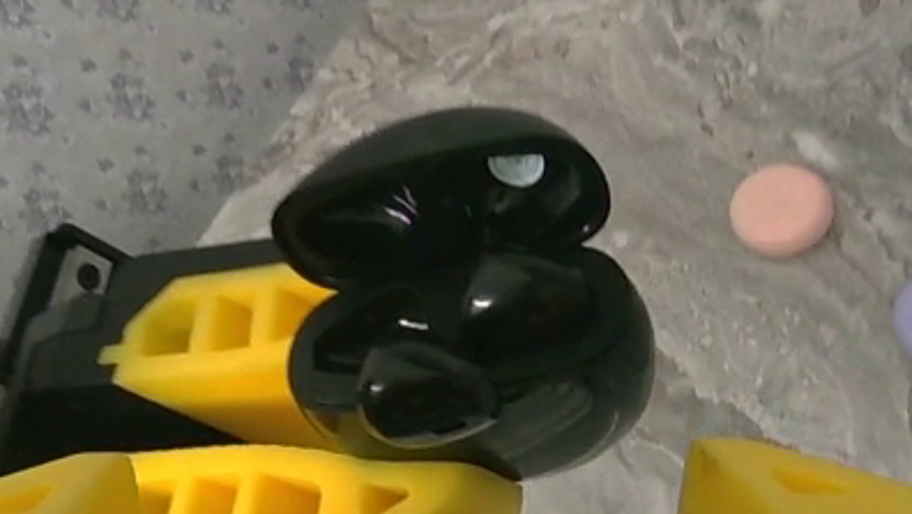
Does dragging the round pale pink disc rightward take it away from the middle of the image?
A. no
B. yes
B.

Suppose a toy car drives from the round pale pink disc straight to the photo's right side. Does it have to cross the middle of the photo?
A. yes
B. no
B.

